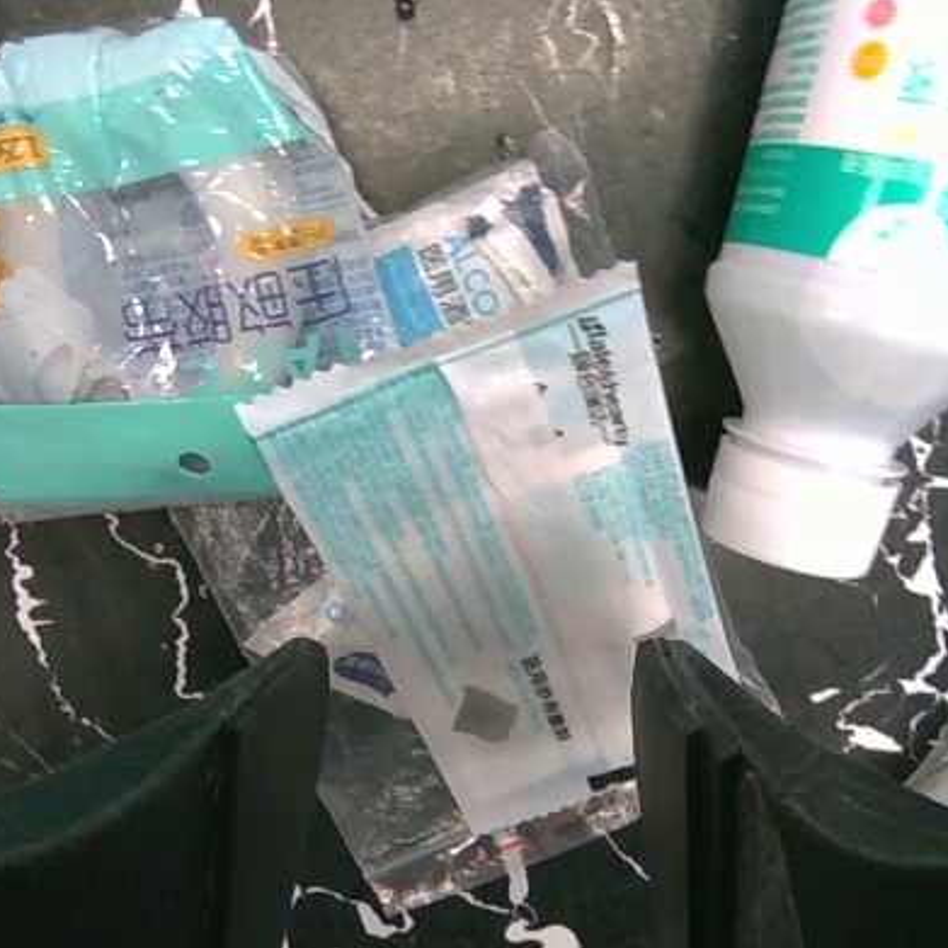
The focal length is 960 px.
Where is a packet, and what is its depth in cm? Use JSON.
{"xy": [483, 481], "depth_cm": 14.6}
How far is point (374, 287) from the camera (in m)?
0.141
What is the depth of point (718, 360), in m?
0.170
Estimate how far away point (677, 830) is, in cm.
11.4
